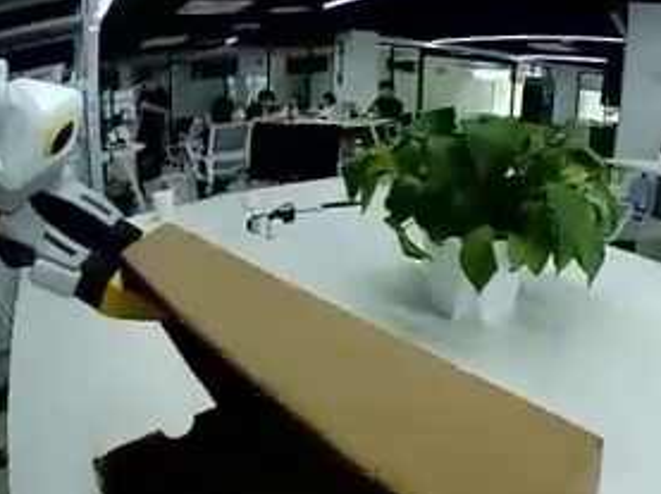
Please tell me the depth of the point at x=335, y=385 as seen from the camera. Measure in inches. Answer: 6 inches
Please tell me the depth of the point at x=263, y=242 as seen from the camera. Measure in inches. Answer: 44 inches
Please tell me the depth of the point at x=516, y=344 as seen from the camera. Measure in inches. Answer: 24 inches
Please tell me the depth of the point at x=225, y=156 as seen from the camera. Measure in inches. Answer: 202 inches
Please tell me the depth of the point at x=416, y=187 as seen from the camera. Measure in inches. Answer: 24 inches
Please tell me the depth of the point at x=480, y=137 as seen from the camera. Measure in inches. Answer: 22 inches
